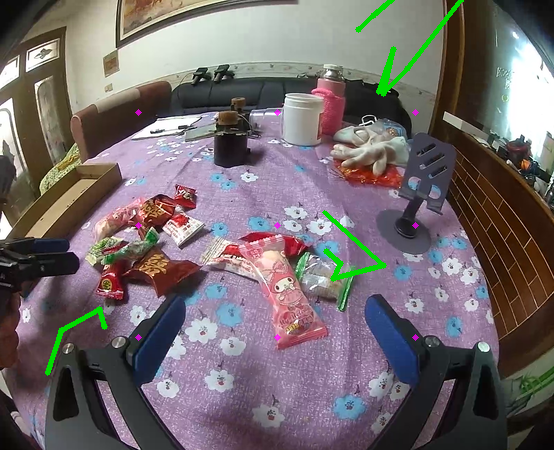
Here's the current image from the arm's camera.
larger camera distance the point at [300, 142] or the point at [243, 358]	The point at [300, 142]
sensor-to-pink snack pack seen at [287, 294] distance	155 millimetres
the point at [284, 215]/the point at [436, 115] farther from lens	The point at [436, 115]
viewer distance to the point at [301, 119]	382 millimetres
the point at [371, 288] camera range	182 millimetres
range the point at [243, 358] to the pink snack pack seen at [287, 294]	60 millimetres
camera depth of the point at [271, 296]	155 millimetres
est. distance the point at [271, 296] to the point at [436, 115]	1627 millimetres
